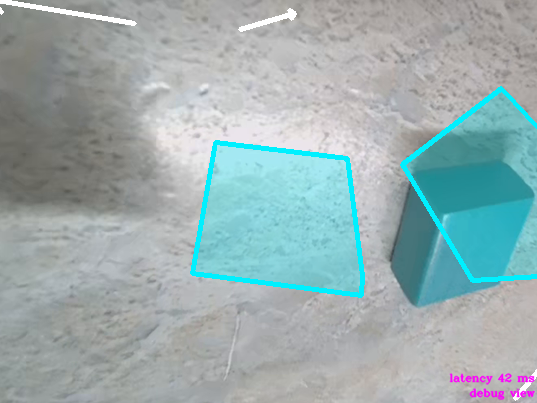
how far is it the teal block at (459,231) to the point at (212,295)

5.9 centimetres

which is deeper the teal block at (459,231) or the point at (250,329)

The point at (250,329)

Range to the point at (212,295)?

13.6 centimetres

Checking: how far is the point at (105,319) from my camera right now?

13.1 centimetres

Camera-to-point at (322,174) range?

12.3 centimetres

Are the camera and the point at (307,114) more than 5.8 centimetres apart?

Yes

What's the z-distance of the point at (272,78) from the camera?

10.4 centimetres

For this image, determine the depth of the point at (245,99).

10.5 centimetres

